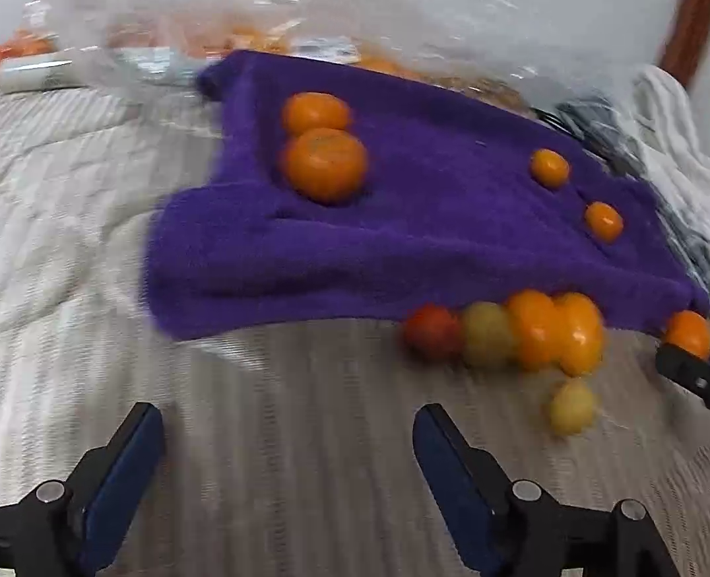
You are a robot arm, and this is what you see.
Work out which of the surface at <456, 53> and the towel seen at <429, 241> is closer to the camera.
It's the towel seen at <429, 241>.
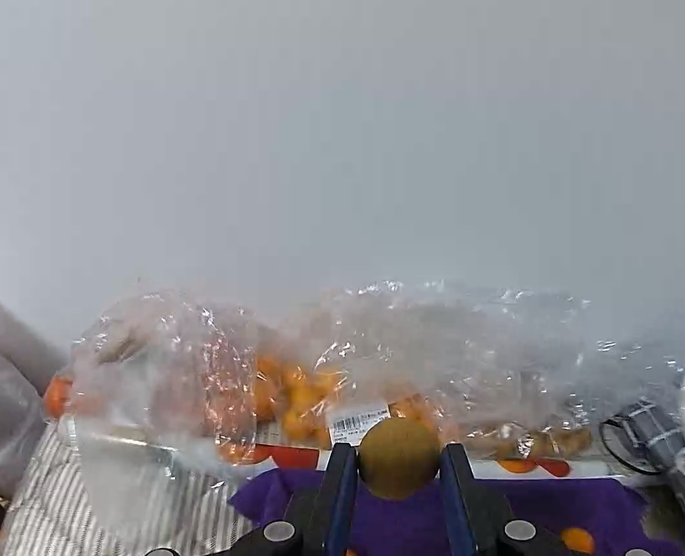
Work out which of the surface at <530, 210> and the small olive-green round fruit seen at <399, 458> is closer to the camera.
It's the small olive-green round fruit seen at <399, 458>.
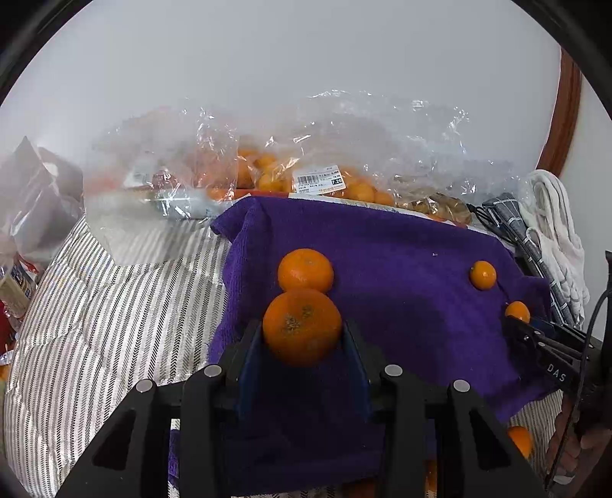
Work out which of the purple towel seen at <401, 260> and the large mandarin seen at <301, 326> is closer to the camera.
It's the large mandarin.
